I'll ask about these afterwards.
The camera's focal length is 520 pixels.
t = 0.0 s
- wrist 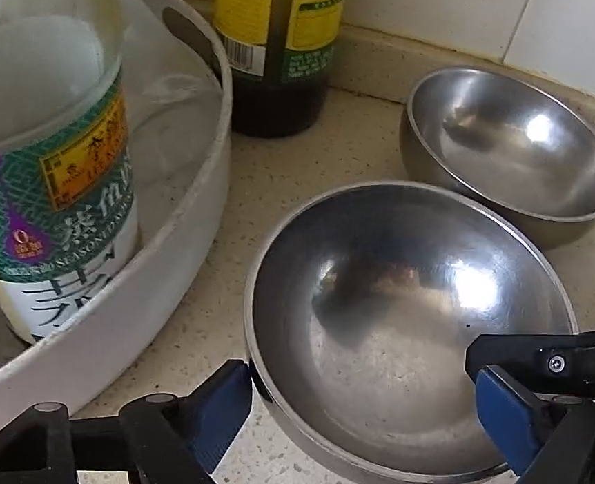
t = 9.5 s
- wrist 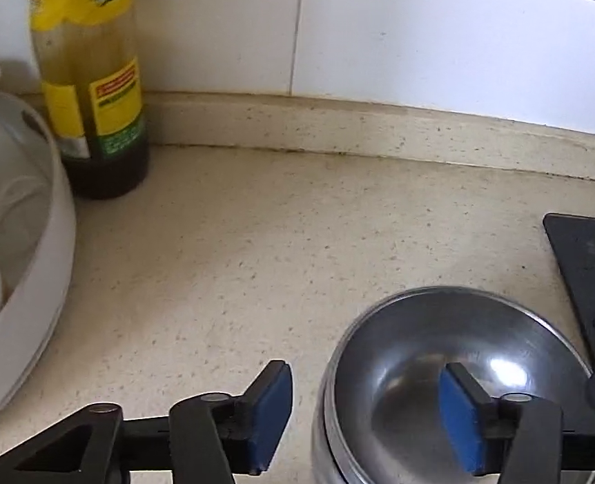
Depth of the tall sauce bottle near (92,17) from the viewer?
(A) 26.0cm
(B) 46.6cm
A
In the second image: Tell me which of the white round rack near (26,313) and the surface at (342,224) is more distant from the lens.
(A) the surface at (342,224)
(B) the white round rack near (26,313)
A
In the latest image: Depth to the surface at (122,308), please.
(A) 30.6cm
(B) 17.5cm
A
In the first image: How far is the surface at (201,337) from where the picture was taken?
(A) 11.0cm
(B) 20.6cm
B
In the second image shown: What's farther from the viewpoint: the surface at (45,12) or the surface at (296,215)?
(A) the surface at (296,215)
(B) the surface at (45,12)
A
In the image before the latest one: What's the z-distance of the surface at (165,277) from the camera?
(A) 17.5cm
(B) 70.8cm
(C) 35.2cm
A
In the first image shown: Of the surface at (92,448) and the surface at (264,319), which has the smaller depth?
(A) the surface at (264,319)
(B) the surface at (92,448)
B
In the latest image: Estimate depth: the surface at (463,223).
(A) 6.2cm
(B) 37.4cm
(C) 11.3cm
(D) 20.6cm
B
